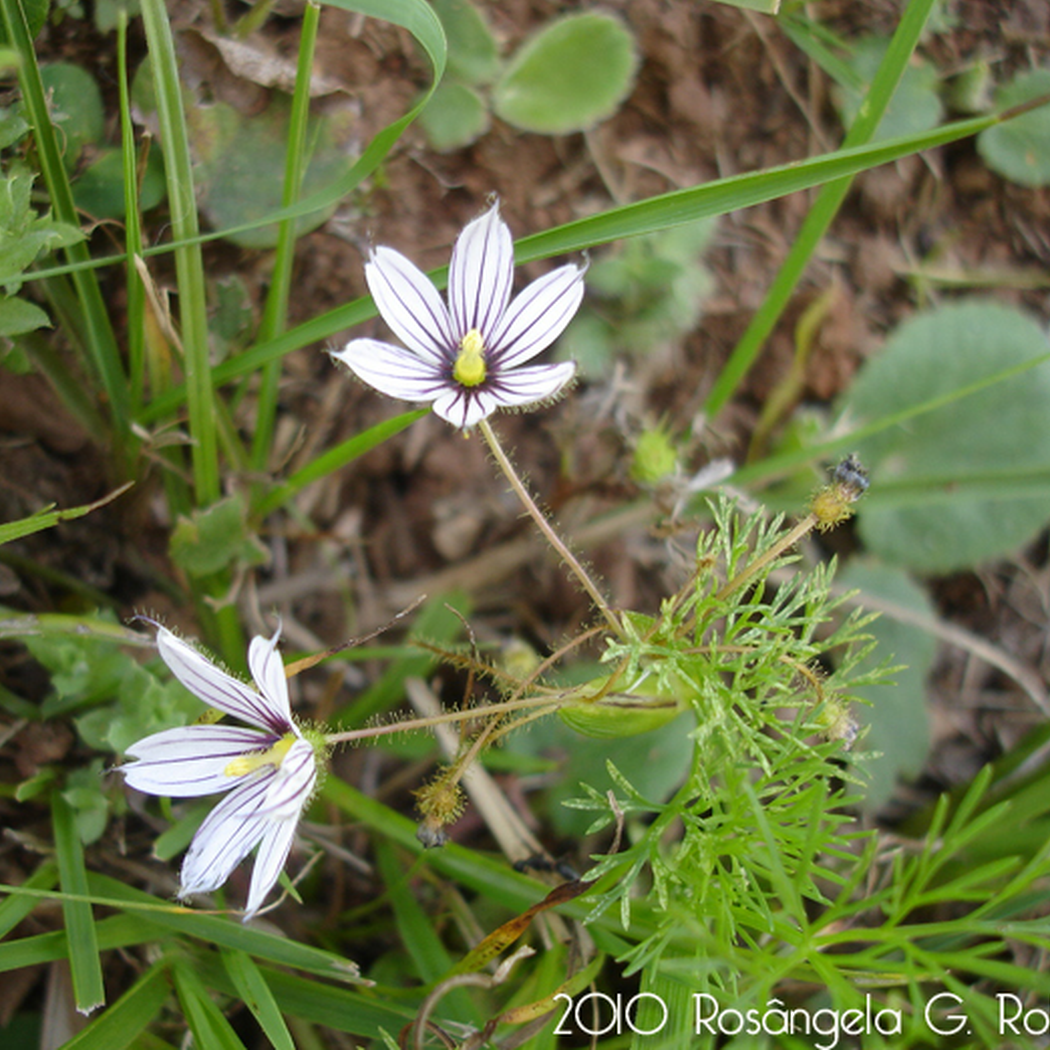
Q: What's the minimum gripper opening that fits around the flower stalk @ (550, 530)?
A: 0.001 m or so.
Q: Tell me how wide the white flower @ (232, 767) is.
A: Somewhere near 0.023 m.
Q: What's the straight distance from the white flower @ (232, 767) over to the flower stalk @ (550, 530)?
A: approx 0.035 m
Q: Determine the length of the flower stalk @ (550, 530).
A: Around 0.023 m long.
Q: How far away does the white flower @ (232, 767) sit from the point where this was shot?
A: Looks like 0.104 m.
